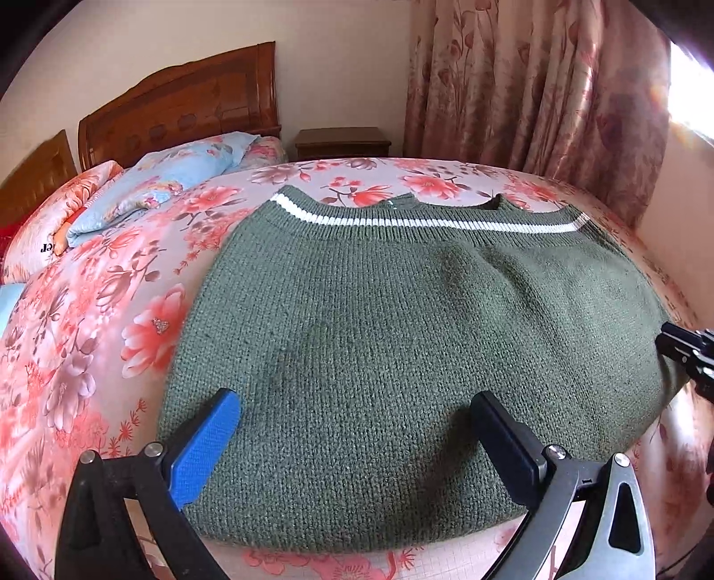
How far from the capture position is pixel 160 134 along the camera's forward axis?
106.5 cm

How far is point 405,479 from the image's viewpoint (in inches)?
3.73

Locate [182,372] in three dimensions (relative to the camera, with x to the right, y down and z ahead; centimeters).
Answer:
(-8.2, 2.9, 11.0)

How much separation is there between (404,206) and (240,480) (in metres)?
0.241

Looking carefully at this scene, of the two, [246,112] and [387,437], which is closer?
[387,437]

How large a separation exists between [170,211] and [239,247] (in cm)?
23.6

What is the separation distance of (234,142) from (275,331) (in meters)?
1.248

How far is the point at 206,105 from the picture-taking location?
104.5 cm

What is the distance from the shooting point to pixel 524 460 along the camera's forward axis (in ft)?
0.211

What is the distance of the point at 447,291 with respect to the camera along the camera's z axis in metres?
0.159

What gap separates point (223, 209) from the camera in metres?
0.281

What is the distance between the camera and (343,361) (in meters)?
0.129

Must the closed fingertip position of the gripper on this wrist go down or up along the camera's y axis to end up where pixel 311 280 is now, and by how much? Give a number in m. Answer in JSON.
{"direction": "up", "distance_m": 0.053}

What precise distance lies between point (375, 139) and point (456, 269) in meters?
1.349

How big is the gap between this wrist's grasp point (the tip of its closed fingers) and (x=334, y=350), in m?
0.018

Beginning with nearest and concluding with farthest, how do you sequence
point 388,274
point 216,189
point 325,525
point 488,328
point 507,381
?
point 325,525, point 507,381, point 488,328, point 388,274, point 216,189

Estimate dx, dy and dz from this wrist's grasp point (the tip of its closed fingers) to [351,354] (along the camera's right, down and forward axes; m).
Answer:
(-0.001, -0.013, 0.001)

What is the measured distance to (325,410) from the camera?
0.114 meters

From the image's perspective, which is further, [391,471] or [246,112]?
[246,112]

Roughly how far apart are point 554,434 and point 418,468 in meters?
0.071

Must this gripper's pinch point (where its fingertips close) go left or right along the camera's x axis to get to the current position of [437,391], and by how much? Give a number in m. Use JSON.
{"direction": "right", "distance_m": 0.038}

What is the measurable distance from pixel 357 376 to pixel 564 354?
4.74 inches

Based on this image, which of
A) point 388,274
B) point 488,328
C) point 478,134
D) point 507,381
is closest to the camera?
point 507,381

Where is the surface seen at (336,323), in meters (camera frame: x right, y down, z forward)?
(-0.010, 0.007, 0.145)

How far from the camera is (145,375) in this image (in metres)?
0.144

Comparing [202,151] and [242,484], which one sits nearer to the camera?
[242,484]

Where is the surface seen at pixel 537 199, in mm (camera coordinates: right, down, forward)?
(286, -174, 333)
